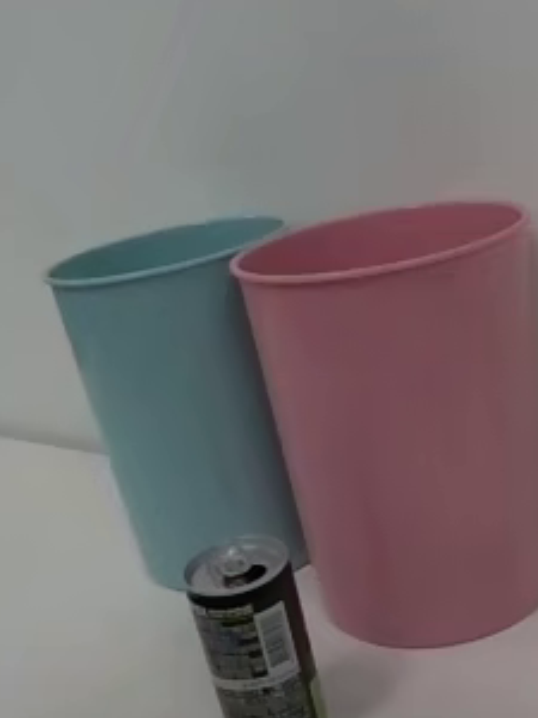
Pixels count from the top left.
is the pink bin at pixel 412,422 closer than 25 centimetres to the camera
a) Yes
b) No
b) No
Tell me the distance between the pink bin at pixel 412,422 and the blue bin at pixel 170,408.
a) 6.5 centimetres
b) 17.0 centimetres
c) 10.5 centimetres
b) 17.0 centimetres
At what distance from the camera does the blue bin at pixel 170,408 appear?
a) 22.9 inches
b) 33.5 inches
a) 22.9 inches
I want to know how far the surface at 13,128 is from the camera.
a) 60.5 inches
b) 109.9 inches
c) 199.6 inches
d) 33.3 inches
d) 33.3 inches
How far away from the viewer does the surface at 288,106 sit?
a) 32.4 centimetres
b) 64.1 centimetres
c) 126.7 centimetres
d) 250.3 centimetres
b) 64.1 centimetres
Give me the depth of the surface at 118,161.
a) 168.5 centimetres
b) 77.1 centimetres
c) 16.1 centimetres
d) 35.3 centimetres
b) 77.1 centimetres
